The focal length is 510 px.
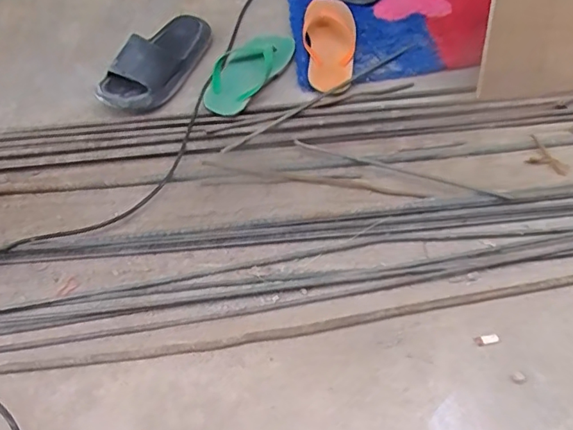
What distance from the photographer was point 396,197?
0.78 metres

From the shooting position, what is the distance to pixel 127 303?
0.66 meters

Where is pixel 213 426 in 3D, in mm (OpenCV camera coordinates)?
(-81, 236, 565)

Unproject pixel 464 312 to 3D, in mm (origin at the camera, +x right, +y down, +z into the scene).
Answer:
(232, 127, 660)

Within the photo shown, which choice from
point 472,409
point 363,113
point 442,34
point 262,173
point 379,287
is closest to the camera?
point 472,409

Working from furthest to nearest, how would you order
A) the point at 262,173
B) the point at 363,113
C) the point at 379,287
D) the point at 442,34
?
the point at 442,34 > the point at 363,113 > the point at 262,173 > the point at 379,287

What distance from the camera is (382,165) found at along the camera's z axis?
2.760 ft

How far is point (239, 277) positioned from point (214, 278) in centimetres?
3.4

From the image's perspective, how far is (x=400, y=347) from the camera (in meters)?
0.63

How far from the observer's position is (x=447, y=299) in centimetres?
67.1

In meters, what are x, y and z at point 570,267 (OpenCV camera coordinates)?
(0.392, 0.073, 0.699)

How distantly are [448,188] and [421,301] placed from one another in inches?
8.62

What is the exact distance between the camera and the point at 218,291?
2.207ft

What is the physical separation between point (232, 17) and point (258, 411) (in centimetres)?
81.1

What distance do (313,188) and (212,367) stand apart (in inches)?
12.66

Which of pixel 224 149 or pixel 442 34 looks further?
pixel 442 34

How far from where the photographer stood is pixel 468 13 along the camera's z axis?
3.532 feet

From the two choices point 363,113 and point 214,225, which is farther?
point 363,113

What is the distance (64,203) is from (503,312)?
0.66 meters

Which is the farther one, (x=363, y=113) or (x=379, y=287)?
(x=363, y=113)

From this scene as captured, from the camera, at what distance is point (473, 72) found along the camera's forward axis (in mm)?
992

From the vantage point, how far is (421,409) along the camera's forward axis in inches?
22.90

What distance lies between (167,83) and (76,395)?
0.56 meters
